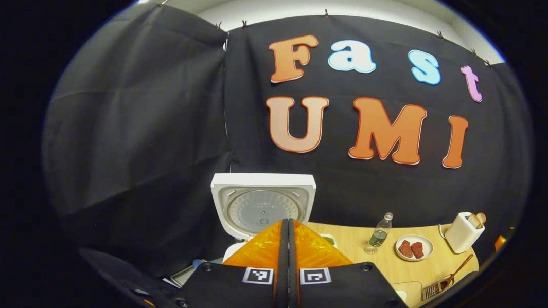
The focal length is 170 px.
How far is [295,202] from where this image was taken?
369 millimetres

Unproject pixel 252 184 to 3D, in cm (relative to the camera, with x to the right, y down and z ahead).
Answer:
(-4.6, 7.2, 33.7)

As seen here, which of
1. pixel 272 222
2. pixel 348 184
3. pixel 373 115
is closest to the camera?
pixel 272 222

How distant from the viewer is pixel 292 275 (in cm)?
6.4

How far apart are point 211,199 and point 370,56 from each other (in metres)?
1.249

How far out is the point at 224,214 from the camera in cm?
39.0

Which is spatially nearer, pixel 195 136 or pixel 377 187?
pixel 377 187

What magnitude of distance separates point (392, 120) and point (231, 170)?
101.4 cm

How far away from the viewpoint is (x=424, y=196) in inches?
20.04

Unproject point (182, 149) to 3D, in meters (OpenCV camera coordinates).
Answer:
(-0.440, -0.022, 0.702)

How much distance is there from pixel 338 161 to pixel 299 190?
0.436 meters

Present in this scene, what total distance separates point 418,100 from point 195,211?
1.293 m

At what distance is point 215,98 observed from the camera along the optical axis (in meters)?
0.918

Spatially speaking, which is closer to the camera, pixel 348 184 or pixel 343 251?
pixel 343 251

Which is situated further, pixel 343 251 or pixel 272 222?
pixel 343 251

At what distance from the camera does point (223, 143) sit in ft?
3.356

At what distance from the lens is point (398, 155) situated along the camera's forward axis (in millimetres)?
566

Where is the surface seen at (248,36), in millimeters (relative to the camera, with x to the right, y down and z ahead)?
(-201, -942, 870)

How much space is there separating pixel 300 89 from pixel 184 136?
24.60 inches

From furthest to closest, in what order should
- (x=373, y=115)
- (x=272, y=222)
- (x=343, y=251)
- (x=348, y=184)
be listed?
1. (x=348, y=184)
2. (x=373, y=115)
3. (x=343, y=251)
4. (x=272, y=222)

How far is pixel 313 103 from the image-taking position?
73.1 centimetres

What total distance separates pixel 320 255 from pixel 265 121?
878 millimetres

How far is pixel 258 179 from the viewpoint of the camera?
34.4cm
